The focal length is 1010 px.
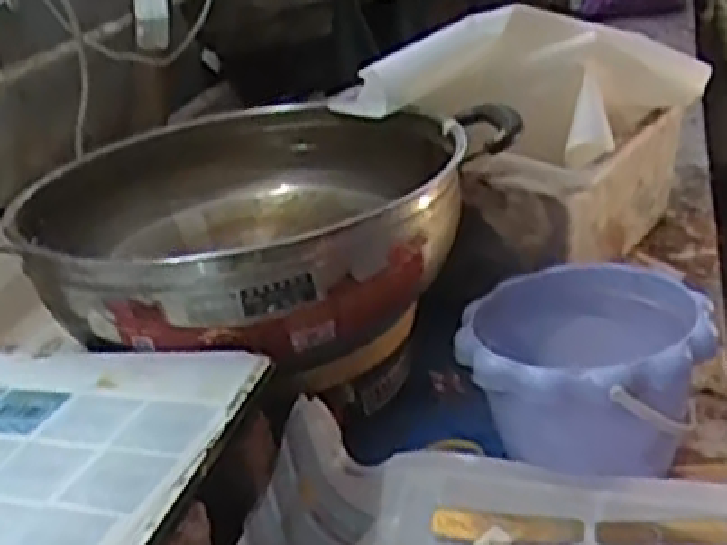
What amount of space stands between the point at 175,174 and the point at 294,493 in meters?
0.328

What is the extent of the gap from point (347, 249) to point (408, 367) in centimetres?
20.1

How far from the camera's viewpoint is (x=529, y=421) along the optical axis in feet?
2.051

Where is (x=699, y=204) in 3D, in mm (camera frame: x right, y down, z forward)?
(359, -72, 1078)

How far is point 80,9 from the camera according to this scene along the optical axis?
1.595 metres

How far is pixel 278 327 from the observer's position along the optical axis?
609mm

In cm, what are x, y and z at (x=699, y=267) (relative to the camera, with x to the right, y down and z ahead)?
(31.3, -0.4, 93.8)

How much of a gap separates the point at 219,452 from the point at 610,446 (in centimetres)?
23.6

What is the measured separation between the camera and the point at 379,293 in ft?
2.071

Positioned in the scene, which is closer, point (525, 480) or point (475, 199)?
point (525, 480)

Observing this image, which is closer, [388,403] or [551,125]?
[388,403]

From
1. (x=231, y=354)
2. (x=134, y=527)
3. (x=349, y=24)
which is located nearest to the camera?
(x=134, y=527)

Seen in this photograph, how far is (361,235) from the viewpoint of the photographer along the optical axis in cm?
60.9

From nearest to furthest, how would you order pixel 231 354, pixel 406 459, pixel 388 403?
pixel 231 354
pixel 406 459
pixel 388 403

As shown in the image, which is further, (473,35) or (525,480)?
(473,35)

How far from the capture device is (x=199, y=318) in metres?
0.603

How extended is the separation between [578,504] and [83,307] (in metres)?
0.336

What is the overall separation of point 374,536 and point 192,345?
0.549 feet

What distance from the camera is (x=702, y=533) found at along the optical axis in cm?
59.9

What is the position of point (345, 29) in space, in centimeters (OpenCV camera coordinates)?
(-2.5, -33.9, 140.6)

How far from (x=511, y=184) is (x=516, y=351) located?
0.138 m

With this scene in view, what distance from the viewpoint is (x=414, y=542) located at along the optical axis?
2.046ft

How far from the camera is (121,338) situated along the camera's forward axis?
0.629m
